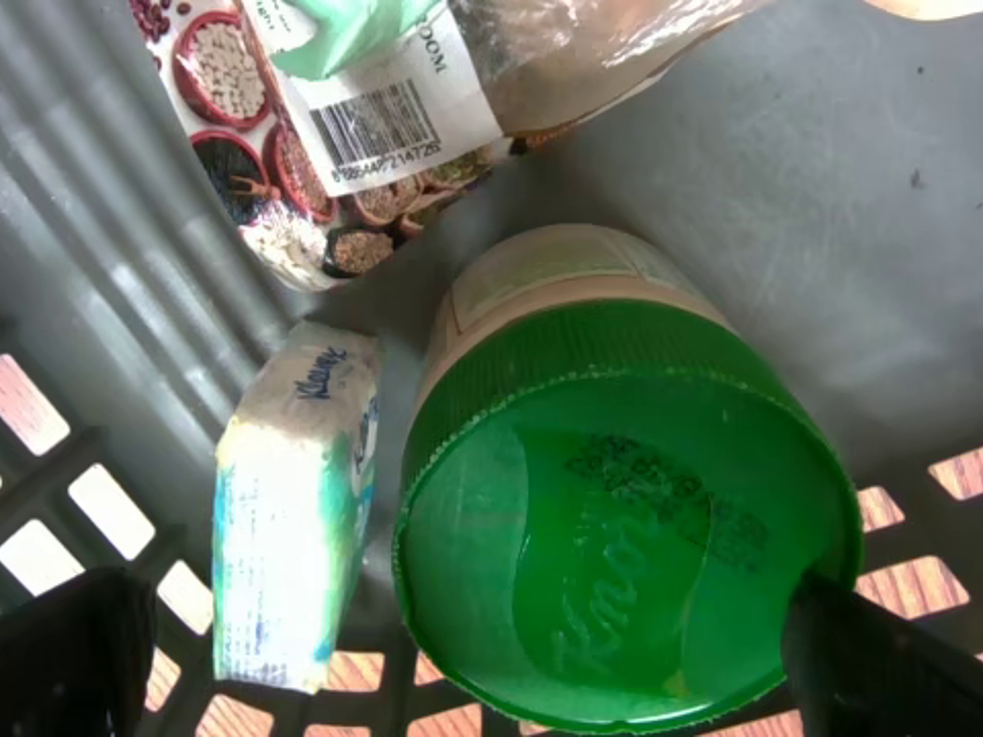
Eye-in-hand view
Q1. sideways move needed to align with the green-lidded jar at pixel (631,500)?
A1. Should be 1 in to the right.

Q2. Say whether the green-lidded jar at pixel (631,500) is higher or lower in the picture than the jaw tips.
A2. The green-lidded jar at pixel (631,500) is higher in the picture.

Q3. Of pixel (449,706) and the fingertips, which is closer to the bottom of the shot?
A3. Pixel (449,706) is nearer the bottom of the shot than the fingertips.

